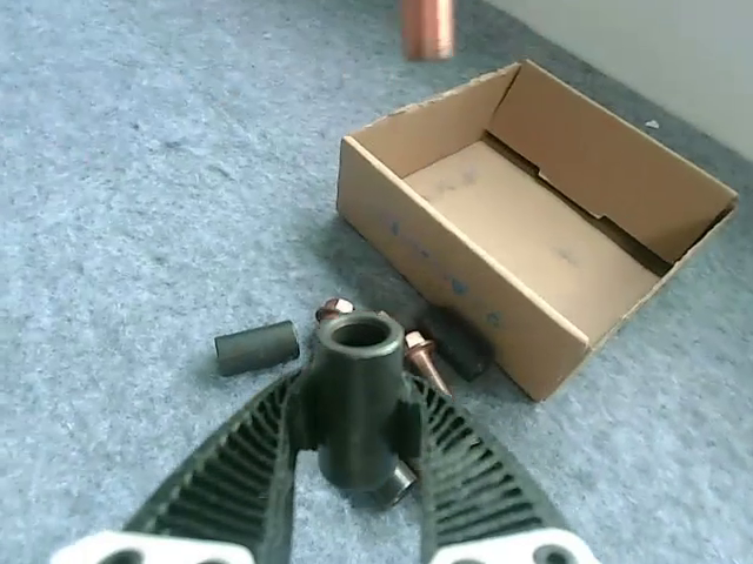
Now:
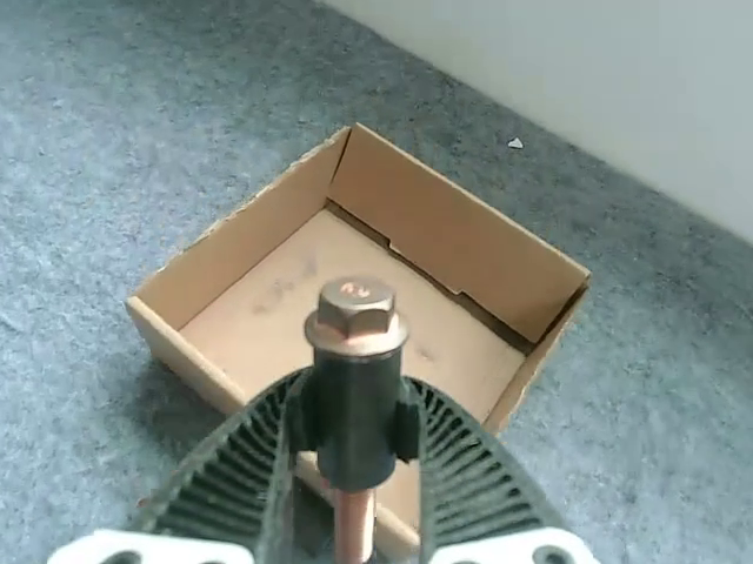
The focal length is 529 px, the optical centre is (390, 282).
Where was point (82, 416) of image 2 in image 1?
[277, 244]
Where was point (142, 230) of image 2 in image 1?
[329, 130]
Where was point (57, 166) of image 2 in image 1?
[265, 76]
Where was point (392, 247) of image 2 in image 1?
[541, 175]
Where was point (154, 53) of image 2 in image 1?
[344, 15]
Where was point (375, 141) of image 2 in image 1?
[542, 77]
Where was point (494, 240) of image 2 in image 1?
[645, 164]
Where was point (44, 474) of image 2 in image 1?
[246, 275]
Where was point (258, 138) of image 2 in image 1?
[426, 84]
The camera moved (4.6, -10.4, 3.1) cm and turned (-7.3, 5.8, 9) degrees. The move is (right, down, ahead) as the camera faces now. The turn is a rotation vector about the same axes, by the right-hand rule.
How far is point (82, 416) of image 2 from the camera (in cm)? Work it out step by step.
Same point in image 1: (277, 244)
Lens distortion: small
Corrected for the turn = (277, 244) rotated by (7.3, -5.8, -9) degrees = (207, 197)
Shift in y = 197 − 416 = -219 px
Pixels from centre = 197 − 282 = -85 px
Depth = (focal length × move down − pixels from centre × move ahead) / shift = (529 × (-10.4) − (-85) × 3.1) / (-219) = (-5501.6 − (-263.5)) / (-219) = -5238.1 / (-219) = 23.9 cm
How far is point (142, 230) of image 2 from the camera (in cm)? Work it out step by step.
Same point in image 1: (329, 130)
Lens distortion: small
Corrected for the turn = (329, 130) rotated by (7.3, -5.8, -9) degrees = (240, 67)
Shift in y = 67 − 230 = -163 px
Pixels from centre = 67 − 282 = -215 px
Depth = (focal length × move down − pixels from centre × move ahead) / shift = (529 × (-10.4) − (-215) × 3.1) / (-163) = (-5501.6 − (-666.5)) / (-163) = -4835.1 / (-163) = 29.7 cm
